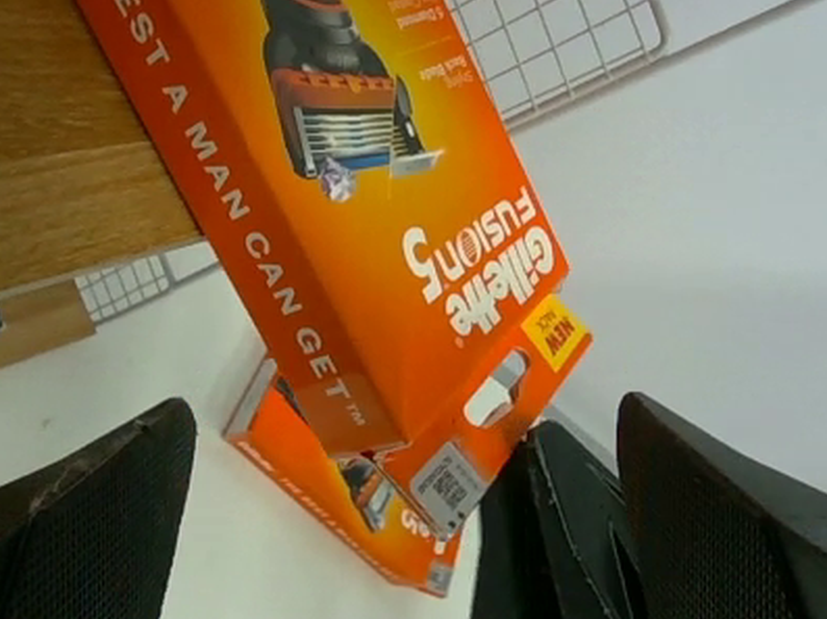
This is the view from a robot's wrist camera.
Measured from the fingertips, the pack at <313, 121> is 67 mm away.
